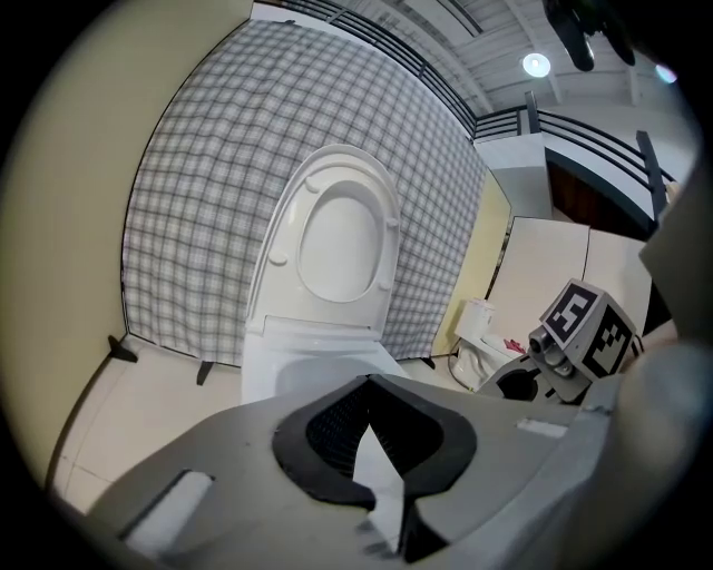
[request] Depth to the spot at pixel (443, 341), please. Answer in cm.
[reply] ~133.6 centimetres
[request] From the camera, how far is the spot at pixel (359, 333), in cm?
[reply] ~47.2 centimetres
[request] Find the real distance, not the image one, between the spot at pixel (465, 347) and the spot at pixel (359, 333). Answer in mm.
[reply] ~1206 millimetres
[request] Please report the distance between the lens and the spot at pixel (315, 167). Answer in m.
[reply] ~0.351 metres
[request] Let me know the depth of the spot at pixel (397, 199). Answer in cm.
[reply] ~51.3 centimetres
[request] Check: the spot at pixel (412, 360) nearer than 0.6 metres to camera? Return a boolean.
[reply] false
